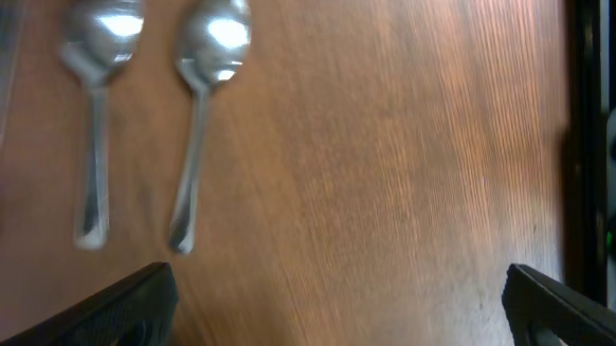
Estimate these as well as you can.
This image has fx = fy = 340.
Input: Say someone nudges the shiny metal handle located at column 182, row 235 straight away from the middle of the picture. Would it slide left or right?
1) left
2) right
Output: 1
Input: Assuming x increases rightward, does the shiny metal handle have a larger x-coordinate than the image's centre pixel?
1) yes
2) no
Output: 2
